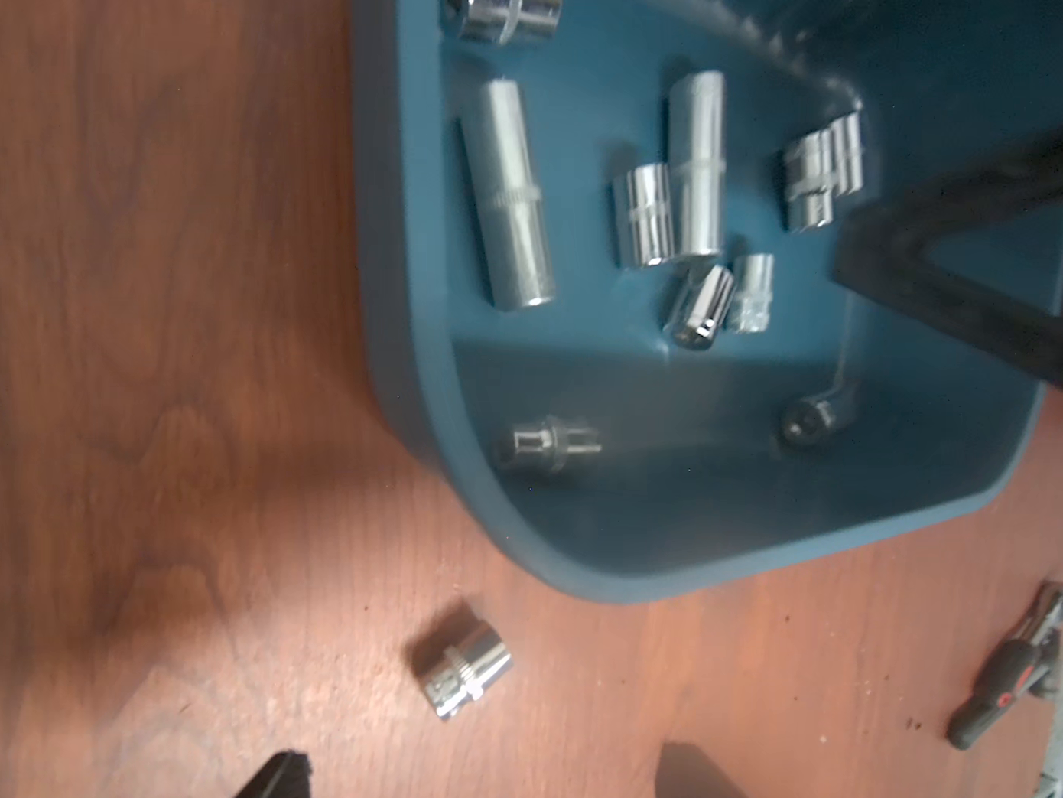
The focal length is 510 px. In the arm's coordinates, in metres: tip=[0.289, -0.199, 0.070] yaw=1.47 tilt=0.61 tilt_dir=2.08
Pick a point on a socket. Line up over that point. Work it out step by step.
Socket: pixel (464, 666)
Where the gripper would land: (389, 633)
Error right in the picture ≈ 0.017 m
Error up in the picture ≈ -0.008 m
Picture right, in the arm's axes = (cos(yaw), sin(yaw)) = (cos(1.47), sin(1.47)) = (0.101, 0.995)
Picture up, in the arm's axes = (-sin(yaw), cos(yaw)) = (-0.995, 0.101)
Move = error right × picture right + error up × picture up = 0.017 × (0.101, 0.995) + (-0.008) × (-0.995, 0.101) = (0.010, 0.016) m
Goal = tip + move = (0.289, -0.199) + (0.010, 0.016) = (0.299, -0.183) m
Distance to move = √(0.010² + 0.016²) = 0.019 m
Lined up to begin with (within 0.02 m)? 0.019 < 0.02, so yes
